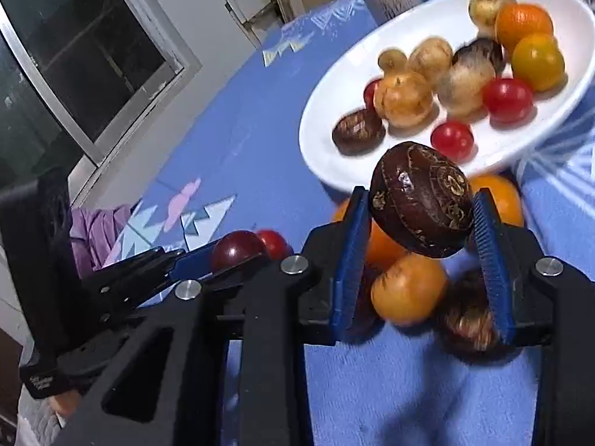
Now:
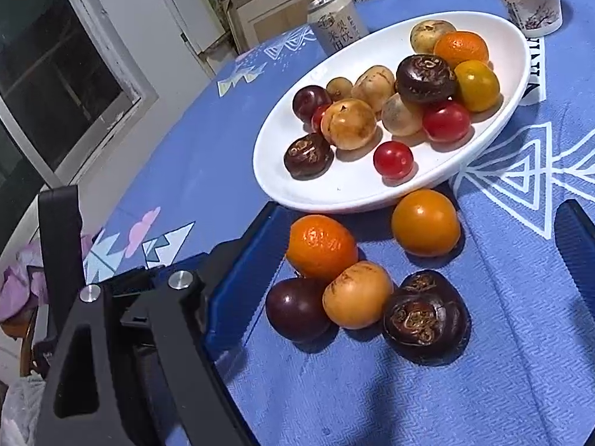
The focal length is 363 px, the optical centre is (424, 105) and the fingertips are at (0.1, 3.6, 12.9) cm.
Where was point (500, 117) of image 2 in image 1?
[571, 98]
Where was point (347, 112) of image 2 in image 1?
[402, 86]
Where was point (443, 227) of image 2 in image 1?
[508, 217]
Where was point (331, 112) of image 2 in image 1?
[385, 86]
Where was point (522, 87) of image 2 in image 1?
[594, 65]
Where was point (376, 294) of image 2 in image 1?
[430, 290]
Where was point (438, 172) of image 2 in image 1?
[503, 157]
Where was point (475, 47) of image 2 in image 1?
[539, 21]
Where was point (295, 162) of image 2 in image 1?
[344, 138]
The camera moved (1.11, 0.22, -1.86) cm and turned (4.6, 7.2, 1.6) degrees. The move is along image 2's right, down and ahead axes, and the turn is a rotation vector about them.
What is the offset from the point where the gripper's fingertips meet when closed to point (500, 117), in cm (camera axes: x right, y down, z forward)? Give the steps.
Match in image 1: (571, 98)
Lens distortion: too large to triangulate
Depth: about 21.6 cm
Right of the camera = (x - centre x) * depth / focal length = (500 - 424) * 21.6 / 363 = 4.5 cm
Down from the camera = (y - centre y) * depth / focal length = (117 - 105) * 21.6 / 363 = 0.7 cm
Offset = (right, down, depth) - fingertips = (4.5, 0.7, 21.6) - (0.1, 3.6, 12.9) = (4.4, -2.9, 8.7) cm
Would closing now pinch that exact spot? no
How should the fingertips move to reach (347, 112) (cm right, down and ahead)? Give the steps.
Match in image 1: (402, 86)
Lens distortion: small
With the camera's turn undone = (402, 86) rotated by (-4.6, -7.2, -1.6) degrees = (356, 116)
Disparity in x = 356 - 347 = 9 px, too small to triangulate
Depth: about 27.9 cm
Right of the camera = (x - centre x) * depth / focal length = (347 - 424) * 27.9 / 363 = -5.9 cm
Down from the camera = (y - centre y) * depth / focal length = (112 - 105) * 27.9 / 363 = 0.5 cm
Offset = (right, down, depth) - fingertips = (-5.9, 0.5, 27.9) - (0.1, 3.6, 12.9) = (-6.0, -3.1, 15.0) cm
Would closing now pinch that exact spot? no
